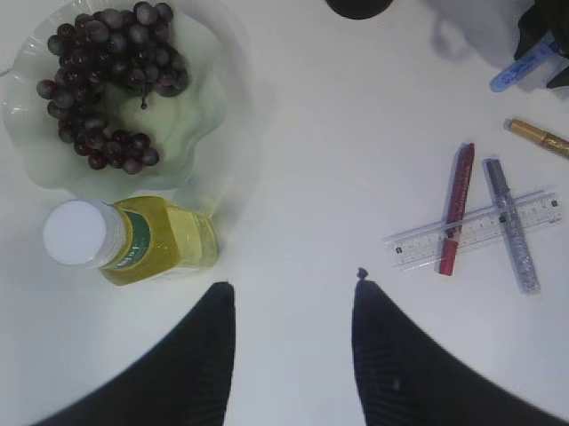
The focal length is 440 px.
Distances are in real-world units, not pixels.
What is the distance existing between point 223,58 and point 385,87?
0.177 m

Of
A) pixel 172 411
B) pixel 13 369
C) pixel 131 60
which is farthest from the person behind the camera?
pixel 13 369

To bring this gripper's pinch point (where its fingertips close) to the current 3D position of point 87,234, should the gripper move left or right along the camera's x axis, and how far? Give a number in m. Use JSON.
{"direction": "left", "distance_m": 0.114}

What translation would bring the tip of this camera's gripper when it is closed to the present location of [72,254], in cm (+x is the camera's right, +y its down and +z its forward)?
(-12.2, 0.0, 12.8)

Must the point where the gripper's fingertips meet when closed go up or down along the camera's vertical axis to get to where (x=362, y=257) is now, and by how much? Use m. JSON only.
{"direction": "down", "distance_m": 0.027}

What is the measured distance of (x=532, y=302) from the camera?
0.413 metres

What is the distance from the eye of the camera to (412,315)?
1.382 ft

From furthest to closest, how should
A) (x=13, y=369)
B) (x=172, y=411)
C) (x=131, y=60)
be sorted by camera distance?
(x=13, y=369)
(x=131, y=60)
(x=172, y=411)

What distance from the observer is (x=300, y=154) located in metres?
0.455

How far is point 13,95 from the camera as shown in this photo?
1.436 ft

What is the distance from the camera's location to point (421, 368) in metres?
0.077

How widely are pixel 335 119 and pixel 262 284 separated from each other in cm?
18.6

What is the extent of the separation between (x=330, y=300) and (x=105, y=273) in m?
0.211

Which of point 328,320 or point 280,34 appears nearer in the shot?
point 328,320

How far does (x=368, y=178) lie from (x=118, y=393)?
15.51 inches

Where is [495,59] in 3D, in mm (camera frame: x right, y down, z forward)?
(214, -143, 450)

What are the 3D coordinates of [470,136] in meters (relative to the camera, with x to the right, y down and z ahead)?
(0.186, -0.063, 0.441)

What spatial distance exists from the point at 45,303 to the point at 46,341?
0.038 meters

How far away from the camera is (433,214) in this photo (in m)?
0.433

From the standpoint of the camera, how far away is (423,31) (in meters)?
0.462

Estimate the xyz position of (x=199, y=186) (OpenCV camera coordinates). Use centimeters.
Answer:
(-9.0, -1.2, 45.9)

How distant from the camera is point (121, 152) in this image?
44.2cm

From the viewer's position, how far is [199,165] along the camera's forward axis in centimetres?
46.3

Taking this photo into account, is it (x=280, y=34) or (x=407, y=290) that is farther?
(x=280, y=34)

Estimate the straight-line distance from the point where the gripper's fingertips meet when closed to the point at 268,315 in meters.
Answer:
0.324

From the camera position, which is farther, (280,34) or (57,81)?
(280,34)

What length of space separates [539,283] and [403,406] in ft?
1.334
